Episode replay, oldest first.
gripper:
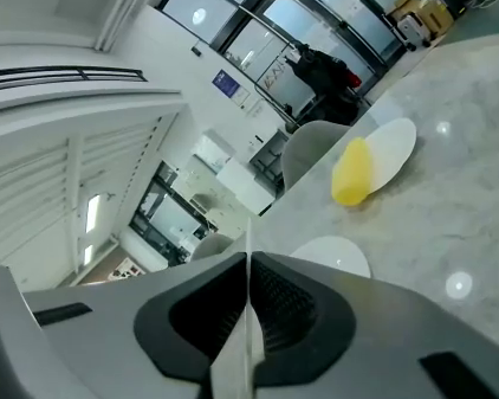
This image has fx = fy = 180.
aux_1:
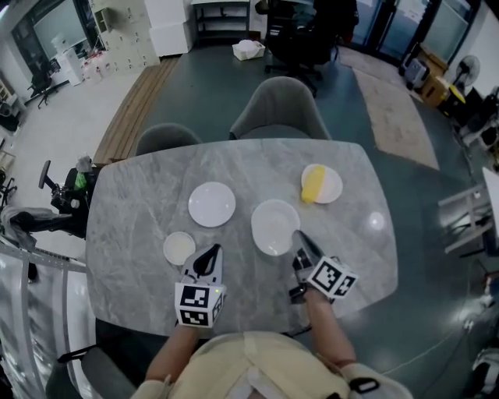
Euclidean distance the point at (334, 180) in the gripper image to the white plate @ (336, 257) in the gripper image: 10.1 centimeters
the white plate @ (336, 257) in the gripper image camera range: 20.3 centimeters
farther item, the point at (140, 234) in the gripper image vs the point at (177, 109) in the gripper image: The point at (140, 234) in the gripper image
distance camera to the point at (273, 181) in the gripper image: 309.3 centimeters
